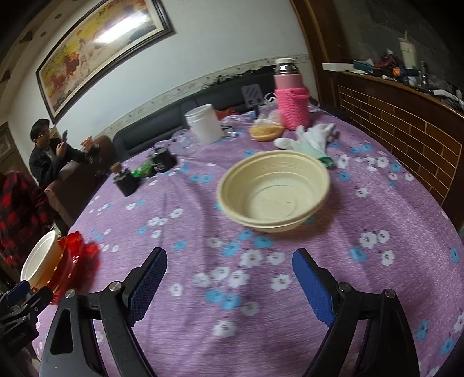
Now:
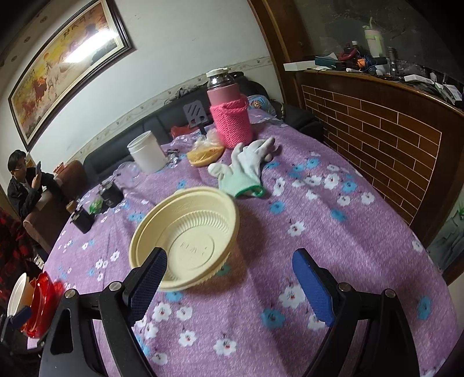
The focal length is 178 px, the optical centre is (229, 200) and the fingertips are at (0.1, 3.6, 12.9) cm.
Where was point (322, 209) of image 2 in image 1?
[381, 178]
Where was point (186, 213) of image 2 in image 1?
[266, 172]
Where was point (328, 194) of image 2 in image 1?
[381, 170]
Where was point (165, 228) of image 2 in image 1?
[246, 184]
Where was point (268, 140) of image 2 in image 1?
[331, 125]
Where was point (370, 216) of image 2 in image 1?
[412, 189]
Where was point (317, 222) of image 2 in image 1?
[378, 188]
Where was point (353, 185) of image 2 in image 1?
[398, 166]
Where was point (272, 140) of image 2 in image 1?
[334, 125]
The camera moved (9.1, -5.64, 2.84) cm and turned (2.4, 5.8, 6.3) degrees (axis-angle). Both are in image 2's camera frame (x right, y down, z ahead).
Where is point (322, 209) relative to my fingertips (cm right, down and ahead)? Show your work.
Same point in image 1: (381, 178)
Lens distortion: too large to triangulate
Estimated depth ≈ 18.0 cm
Right of the camera ≈ 10.5 cm
Down from the camera ≈ 1.1 cm
From the fingertips = (right, down, depth) - fingertips = (10.5, 1.1, 18.0) - (0.1, 3.6, 12.9) = (10.4, -2.5, 5.1) cm
Between the fingers? no
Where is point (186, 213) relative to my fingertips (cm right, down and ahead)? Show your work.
Same point in image 1: (266, 172)
Lens distortion: small
Corrected for the turn = (266, 172) rotated by (-2.4, -5.8, -6.3) degrees = (245, 177)
Shift in x = 245 - 186 = 59 px
Pixels from centre = 245 - 229 = 16 px
Depth = (focal length × move right - pixels from centre × move ahead) / shift = (178 × 9.1 - 16 × 2.84) / 59 = (1619.8 - 45.44) / 59 = 1574.36 / 59 = 26.7 cm
Right of the camera = (x - centre x) × depth / focal length = (186 - 229) × 26.7 / 178 = -6.4 cm
Down from the camera = (y - centre y) × depth / focal length = (213 - 200) × 26.7 / 178 = 1.9 cm
From the fingertips = (right, down, depth) - fingertips = (-6.4, 1.9, 26.7) - (0.1, 3.6, 12.9) = (-6.5, -1.7, 13.8) cm
Between the fingers? no
